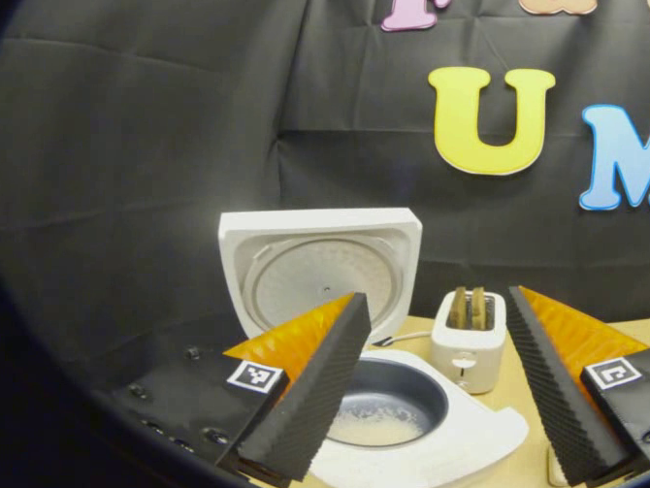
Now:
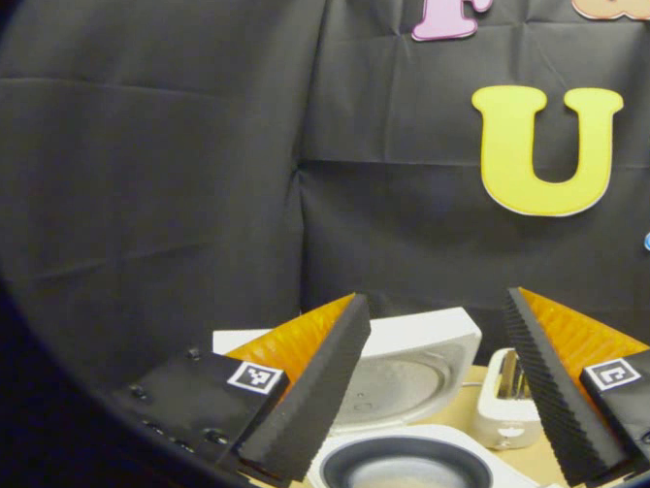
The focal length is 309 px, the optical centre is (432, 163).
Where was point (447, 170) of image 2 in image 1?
[406, 135]
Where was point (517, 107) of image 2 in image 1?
[465, 84]
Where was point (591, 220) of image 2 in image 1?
[530, 181]
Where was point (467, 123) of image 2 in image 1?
[424, 98]
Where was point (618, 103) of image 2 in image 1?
[551, 81]
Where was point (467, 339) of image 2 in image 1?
[410, 226]
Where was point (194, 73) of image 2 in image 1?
[197, 49]
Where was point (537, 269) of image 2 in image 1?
[484, 222]
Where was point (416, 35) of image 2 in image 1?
[385, 26]
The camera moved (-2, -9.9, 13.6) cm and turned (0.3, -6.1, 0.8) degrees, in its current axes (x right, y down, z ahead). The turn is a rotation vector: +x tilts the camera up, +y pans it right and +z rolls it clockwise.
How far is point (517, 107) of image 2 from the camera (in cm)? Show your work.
Same point in image 1: (465, 84)
Lens distortion: too large to triangulate
Estimated depth: about 69.7 cm
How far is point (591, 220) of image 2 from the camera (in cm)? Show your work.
Same point in image 1: (530, 181)
Lens distortion: too large to triangulate
Estimated depth: about 63.2 cm
